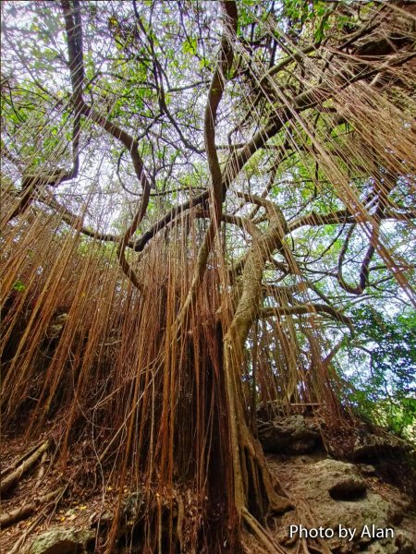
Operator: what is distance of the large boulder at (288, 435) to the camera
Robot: 4.21 m
